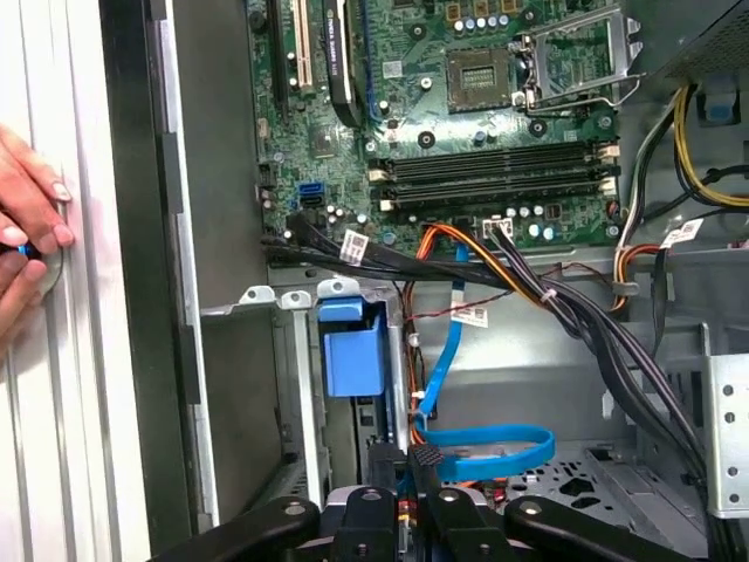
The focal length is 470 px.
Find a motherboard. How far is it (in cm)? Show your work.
Location: (396, 123)
Endpoints: (258, 126), (616, 126)
Apparent span = 616 - 258 = 358 px
True span ≈ 24.5 cm
Distance = focal length × true span / apparent span = 470 × 24.5 / 358 = 32.2 cm
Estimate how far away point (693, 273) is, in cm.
23.0
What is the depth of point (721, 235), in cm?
30.5
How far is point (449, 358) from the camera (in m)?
0.27
